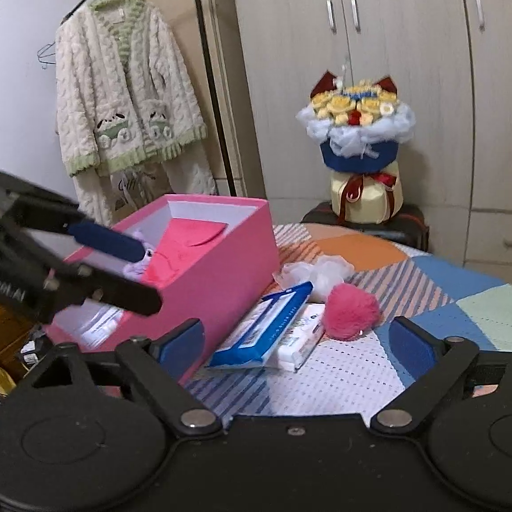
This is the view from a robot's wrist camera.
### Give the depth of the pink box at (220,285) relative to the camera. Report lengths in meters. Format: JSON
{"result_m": 0.358}

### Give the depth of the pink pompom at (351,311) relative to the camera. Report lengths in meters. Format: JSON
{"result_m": 0.336}

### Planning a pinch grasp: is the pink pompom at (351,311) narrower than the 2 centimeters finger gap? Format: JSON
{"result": false}

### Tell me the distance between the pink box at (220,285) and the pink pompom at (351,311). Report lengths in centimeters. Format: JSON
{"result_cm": 14.4}

